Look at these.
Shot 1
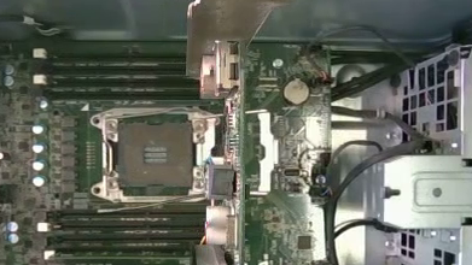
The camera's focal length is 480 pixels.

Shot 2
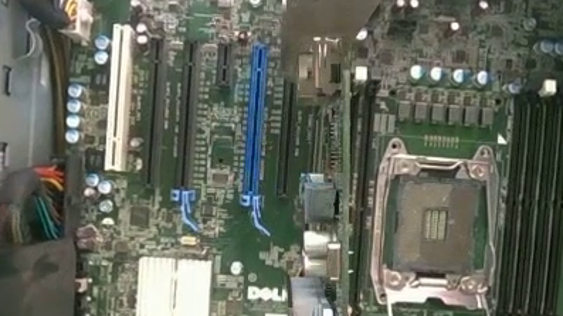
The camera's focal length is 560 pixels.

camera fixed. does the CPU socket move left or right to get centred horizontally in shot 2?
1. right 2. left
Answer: 2.
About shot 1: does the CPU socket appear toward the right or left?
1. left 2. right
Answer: 1.
